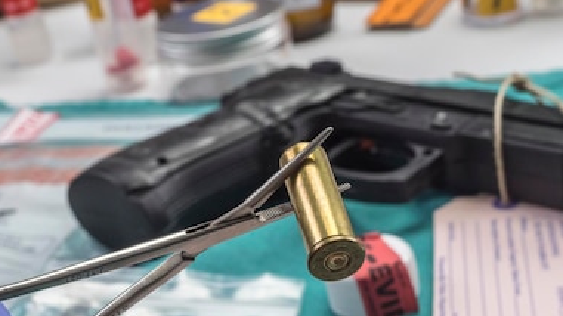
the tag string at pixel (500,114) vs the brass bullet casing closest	The brass bullet casing
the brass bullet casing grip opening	0.4 inches
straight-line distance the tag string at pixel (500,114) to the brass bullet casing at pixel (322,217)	7.6 inches
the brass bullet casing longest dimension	1.3 inches
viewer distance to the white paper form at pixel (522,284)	18.7 inches
